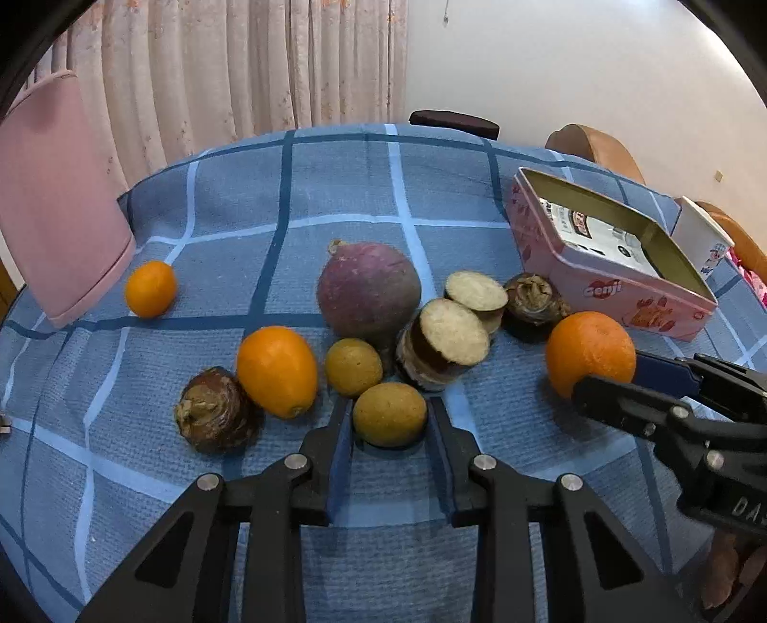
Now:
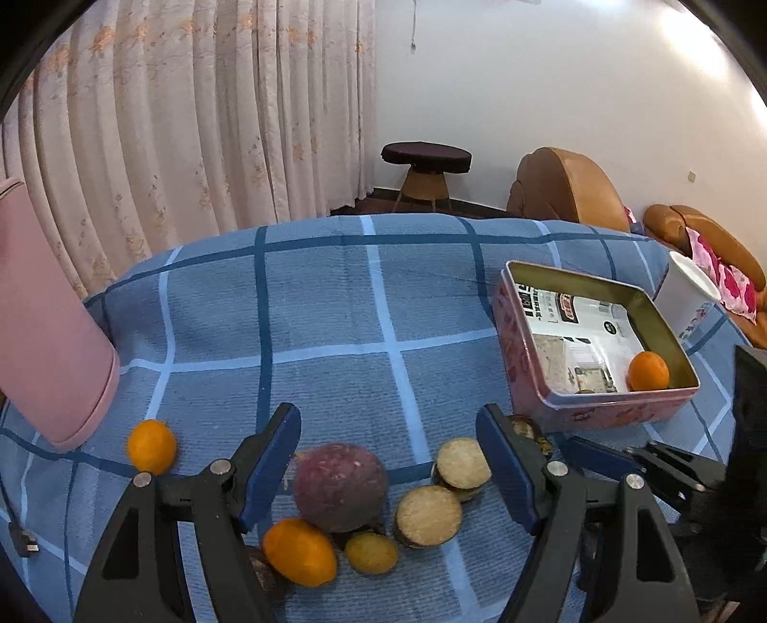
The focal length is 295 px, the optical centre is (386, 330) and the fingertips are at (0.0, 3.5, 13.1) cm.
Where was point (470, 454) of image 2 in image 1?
[482, 284]
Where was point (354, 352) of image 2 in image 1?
[369, 221]
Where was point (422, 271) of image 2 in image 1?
[440, 169]
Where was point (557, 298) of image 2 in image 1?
[570, 215]
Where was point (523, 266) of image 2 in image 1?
[536, 175]
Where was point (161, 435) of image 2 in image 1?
[164, 274]
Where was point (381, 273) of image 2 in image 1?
[400, 165]
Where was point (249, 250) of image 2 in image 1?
[278, 143]
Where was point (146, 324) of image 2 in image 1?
[169, 208]
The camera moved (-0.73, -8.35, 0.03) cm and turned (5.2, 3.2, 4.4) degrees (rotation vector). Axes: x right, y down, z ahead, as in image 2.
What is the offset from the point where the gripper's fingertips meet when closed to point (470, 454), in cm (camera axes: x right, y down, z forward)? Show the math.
Same point in image 1: (482, 284)
Lens distortion: too large to triangulate
Depth ≈ 15.0 cm
Right of the camera ≈ 4.7 cm
Down from the camera ≈ 7.0 cm
From the fingertips = (right, down, depth) - fingertips = (4.7, 7.0, 15.0) - (0.0, 3.5, 13.1) = (4.7, 3.5, 1.9) cm
Would closing now pinch that exact spot? no
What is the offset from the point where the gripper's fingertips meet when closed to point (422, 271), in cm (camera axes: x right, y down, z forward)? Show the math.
Same point in image 1: (440, 169)
Lens distortion: too large to triangulate
Depth ≈ 27.2 cm
Right of the camera = (x - centre x) × depth / focal length = (422 - 386) × 27.2 / 295 = 3.3 cm
Down from the camera = (y - centre y) × depth / focal length = (271 - 330) × 27.2 / 295 = -5.4 cm
From the fingertips = (right, down, depth) - fingertips = (3.3, -5.4, 27.2) - (0.0, 3.5, 13.1) = (3.3, -8.9, 14.1) cm
Would closing now pinch that exact spot? no
